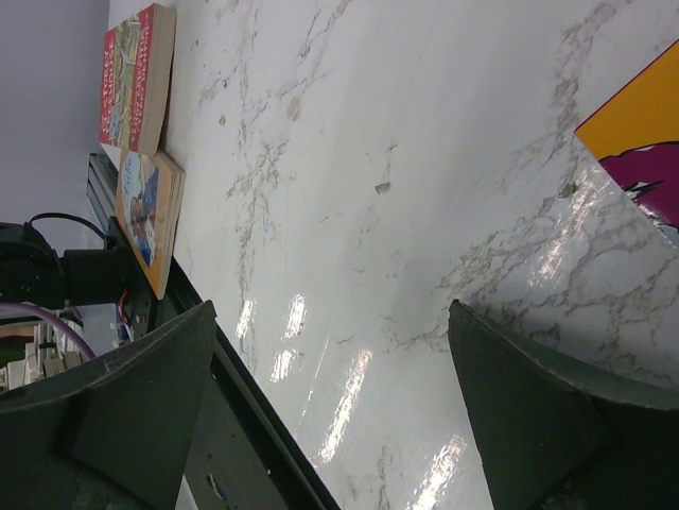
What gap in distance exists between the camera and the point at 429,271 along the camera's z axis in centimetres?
16.3

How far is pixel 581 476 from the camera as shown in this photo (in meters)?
0.071

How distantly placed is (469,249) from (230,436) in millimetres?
234

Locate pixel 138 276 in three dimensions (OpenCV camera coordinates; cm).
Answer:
(-21.1, 2.2, 43.8)

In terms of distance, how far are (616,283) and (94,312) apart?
716 millimetres

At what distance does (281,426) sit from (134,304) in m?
0.280

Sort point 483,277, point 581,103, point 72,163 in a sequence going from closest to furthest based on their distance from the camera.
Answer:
point 581,103 < point 483,277 < point 72,163

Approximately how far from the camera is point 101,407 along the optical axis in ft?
0.256

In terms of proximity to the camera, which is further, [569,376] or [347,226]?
[347,226]

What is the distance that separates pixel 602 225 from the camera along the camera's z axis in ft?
0.381

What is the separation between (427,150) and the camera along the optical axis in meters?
0.162

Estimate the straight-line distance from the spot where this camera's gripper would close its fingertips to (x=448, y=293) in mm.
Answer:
45

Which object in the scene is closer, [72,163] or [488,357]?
[488,357]

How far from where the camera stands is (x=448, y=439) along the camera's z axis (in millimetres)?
157

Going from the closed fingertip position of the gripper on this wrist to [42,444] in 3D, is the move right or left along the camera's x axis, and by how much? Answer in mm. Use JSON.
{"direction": "left", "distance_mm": 43}

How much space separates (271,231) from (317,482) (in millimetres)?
144

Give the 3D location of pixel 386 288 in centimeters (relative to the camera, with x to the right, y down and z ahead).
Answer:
(2.1, 1.4, 18.0)

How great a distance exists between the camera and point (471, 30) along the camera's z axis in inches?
5.74

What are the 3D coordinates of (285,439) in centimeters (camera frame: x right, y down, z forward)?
(-3.1, 11.0, 24.9)

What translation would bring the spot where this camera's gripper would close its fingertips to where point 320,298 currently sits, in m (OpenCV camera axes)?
(-0.007, 0.001, 0.067)

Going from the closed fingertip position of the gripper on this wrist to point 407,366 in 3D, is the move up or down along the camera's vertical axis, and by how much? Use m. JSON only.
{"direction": "down", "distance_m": 0.025}

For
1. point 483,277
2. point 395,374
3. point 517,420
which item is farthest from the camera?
point 395,374

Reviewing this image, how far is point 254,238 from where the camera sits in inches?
10.55

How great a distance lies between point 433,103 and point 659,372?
0.113 m

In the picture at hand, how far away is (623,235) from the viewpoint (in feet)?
0.368

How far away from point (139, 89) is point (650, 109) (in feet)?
1.344

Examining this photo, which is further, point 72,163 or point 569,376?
point 72,163
